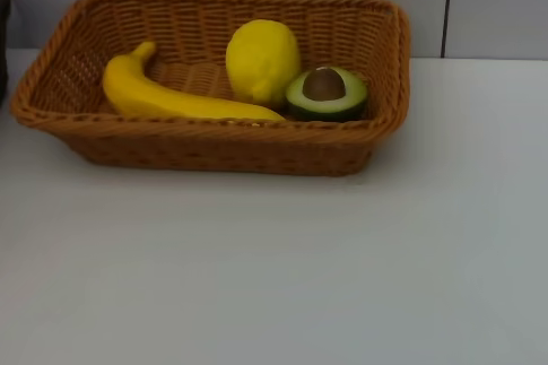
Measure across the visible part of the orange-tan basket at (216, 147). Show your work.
True span ~ 29.8 cm
Edge pixels: (22, 77), (410, 89)
Span in the image = sqrt((410 - 22)**2 + (89 - 77)**2) = 388 px
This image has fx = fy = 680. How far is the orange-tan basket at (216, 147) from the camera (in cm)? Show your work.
Depth = focal length * true span / span in the image = 680 * 29.8 / 388 = 52.2 cm
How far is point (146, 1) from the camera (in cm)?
62.2
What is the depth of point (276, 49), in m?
0.548
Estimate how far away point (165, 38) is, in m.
0.638
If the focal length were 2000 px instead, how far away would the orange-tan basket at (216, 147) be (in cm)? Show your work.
Depth = focal length * true span / span in the image = 2000 * 29.8 / 388 = 153.6 cm
